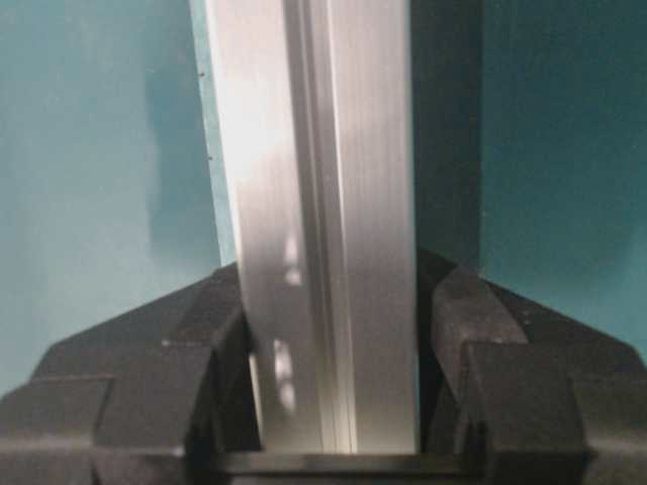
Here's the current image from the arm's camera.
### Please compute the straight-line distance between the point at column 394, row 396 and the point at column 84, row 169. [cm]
9.4 cm.

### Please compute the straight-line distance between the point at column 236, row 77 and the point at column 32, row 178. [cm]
8.3 cm.

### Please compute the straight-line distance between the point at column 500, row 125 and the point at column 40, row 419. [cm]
12.8 cm.

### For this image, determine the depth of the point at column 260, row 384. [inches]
4.7 in.

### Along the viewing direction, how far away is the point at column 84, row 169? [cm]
16.1 cm.

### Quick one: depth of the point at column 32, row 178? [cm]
16.2 cm.

